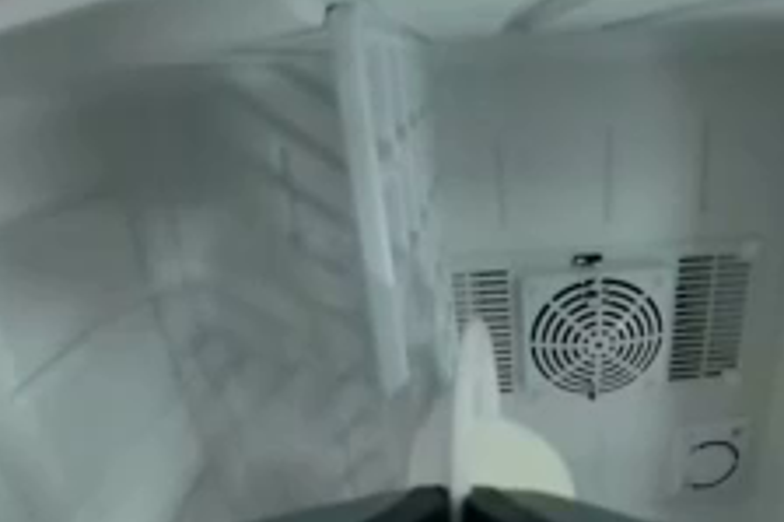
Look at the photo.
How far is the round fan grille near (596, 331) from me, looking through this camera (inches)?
About 11.7 inches
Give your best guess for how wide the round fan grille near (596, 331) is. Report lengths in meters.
About 0.081 meters
